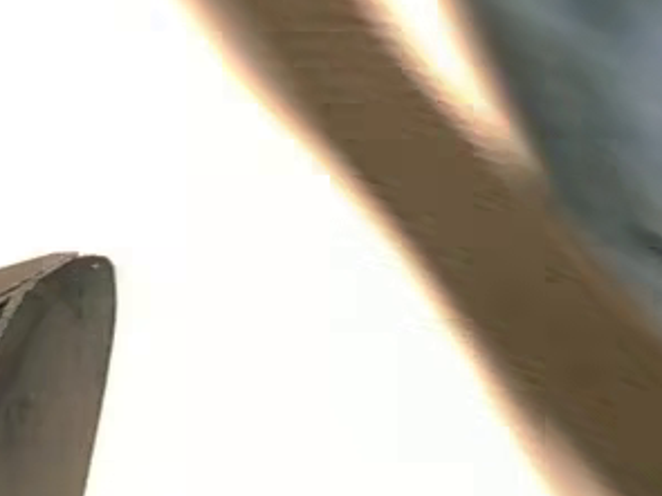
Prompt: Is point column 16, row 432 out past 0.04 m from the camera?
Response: Yes.

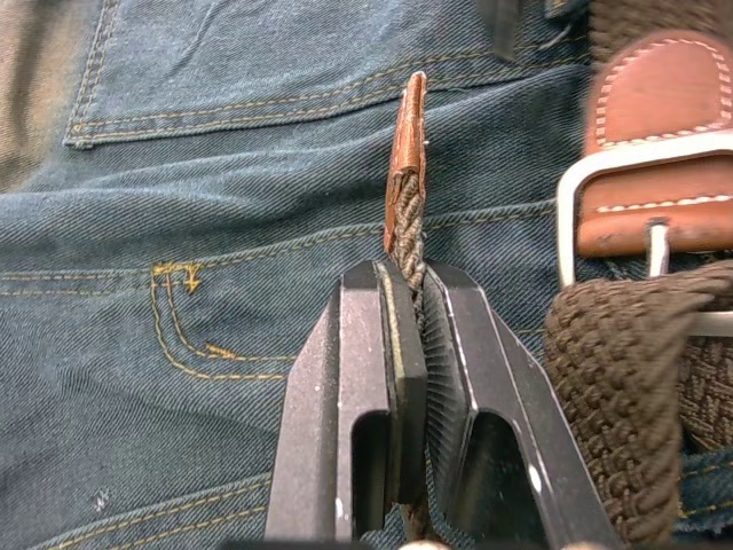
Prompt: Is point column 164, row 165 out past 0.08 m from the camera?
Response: Yes.

